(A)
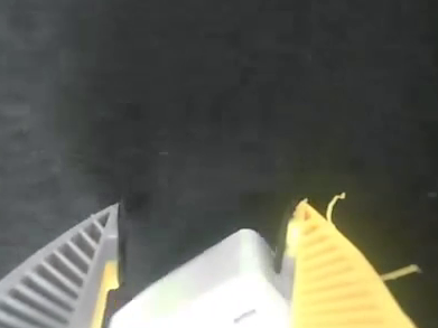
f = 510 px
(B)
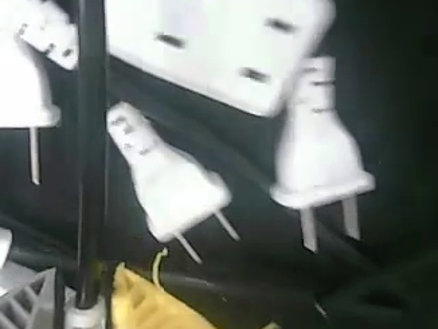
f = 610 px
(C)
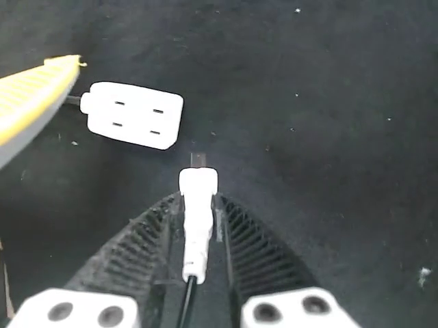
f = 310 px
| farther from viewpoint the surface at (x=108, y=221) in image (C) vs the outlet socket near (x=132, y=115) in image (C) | surface at (x=108, y=221) in image (C) |
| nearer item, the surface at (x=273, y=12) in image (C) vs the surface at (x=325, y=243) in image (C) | surface at (x=273, y=12) in image (C) |
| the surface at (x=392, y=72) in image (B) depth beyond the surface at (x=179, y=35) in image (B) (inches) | 1 |
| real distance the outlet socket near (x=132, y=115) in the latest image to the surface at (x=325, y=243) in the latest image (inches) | 6 |
